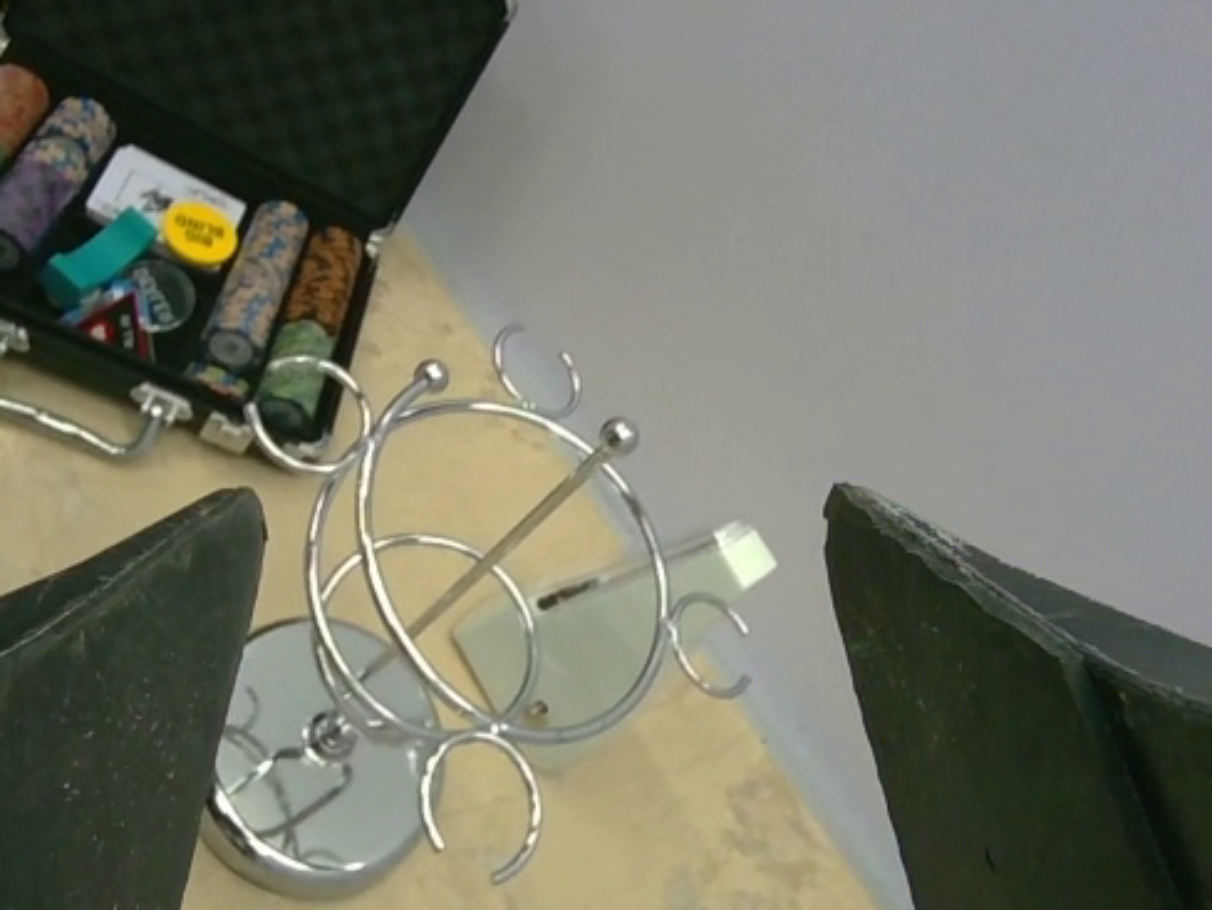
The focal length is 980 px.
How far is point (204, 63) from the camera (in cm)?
68.2
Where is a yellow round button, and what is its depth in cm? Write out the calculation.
Position in the image: (202, 239)
Edges: (162, 234), (236, 234)
Apparent size = 236 − 162 = 74 px
Physical size ≈ 4.9 cm
Depth = focal length × physical size / apparent size = 980 × 4.9 / 74 = 64.9 cm
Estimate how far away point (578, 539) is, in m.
0.741
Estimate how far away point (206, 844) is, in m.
0.474
